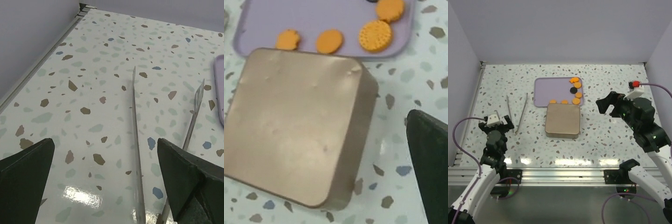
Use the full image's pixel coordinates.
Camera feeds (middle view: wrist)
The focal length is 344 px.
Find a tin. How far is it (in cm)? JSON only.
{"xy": [295, 126], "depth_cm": 42.0}
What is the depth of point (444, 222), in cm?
10.8
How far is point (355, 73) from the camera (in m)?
0.41
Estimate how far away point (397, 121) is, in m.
0.43
